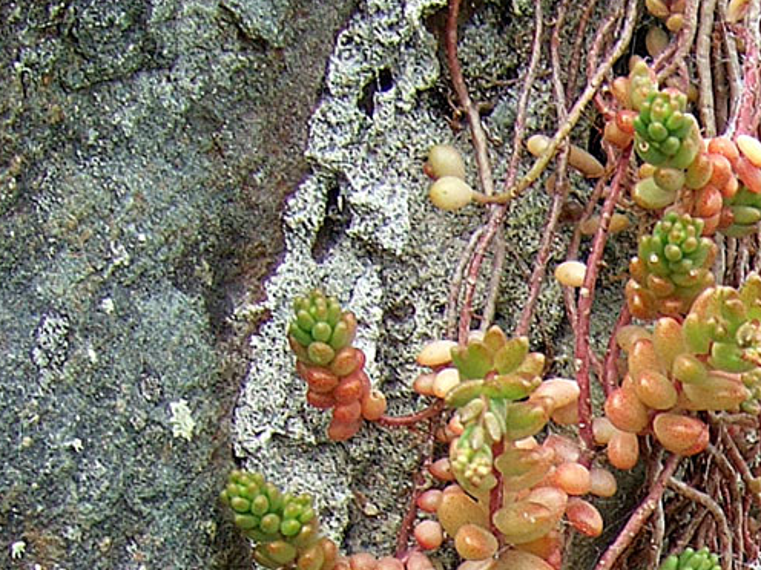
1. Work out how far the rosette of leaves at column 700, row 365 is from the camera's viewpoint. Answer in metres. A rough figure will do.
0.23 meters
